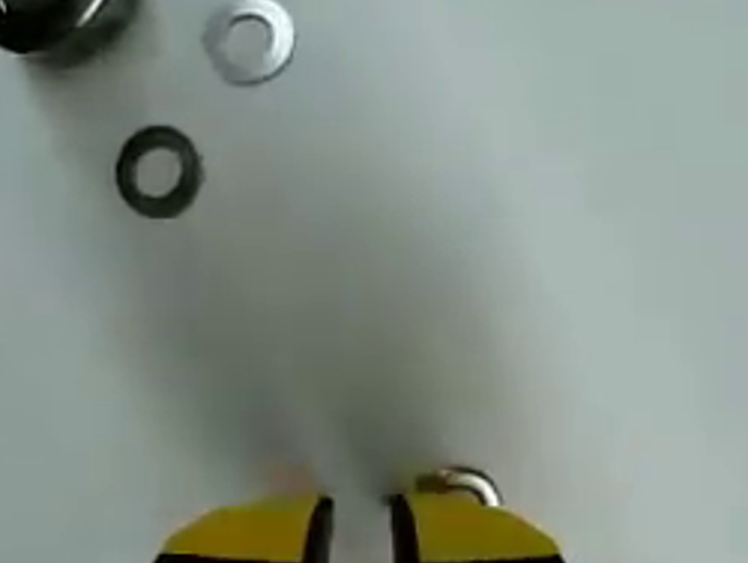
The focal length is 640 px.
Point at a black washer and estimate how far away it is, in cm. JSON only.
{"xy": [157, 142], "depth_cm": 12.8}
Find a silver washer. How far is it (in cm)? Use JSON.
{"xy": [255, 10], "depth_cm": 12.8}
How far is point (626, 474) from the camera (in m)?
0.12
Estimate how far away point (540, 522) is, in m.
0.12
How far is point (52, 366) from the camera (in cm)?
12.8
